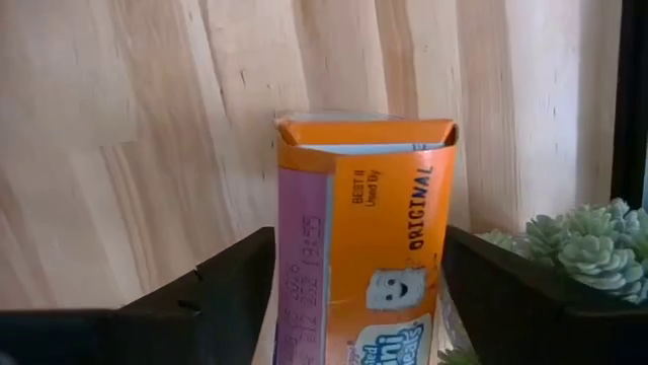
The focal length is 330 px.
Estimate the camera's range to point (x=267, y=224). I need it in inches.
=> Around 7.8 in.
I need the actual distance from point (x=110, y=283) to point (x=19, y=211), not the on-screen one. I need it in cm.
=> Somewhere around 6.2 cm.
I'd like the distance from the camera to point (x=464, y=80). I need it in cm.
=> 18.9 cm or so.
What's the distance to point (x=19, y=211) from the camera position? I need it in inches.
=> About 7.1 in from the camera.
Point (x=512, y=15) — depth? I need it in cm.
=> About 18.4 cm.
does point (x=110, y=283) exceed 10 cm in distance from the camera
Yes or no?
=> yes
